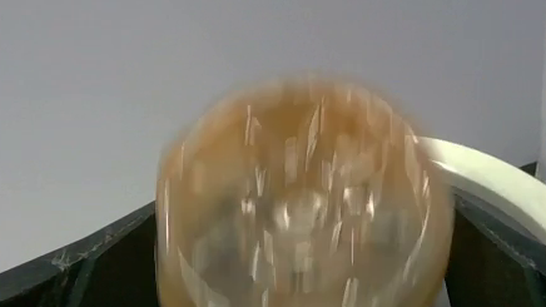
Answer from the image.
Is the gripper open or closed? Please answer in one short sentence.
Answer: The gripper appears to be open, as the dark parts at the left and right sides are spread apart.
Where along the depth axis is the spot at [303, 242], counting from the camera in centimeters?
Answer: approx. 11.5 centimeters
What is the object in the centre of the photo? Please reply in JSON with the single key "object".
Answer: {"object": "blurry, rounded tan object with pale streaks"}
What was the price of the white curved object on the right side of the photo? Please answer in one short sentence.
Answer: The price of that object cannot be determined from the photo.
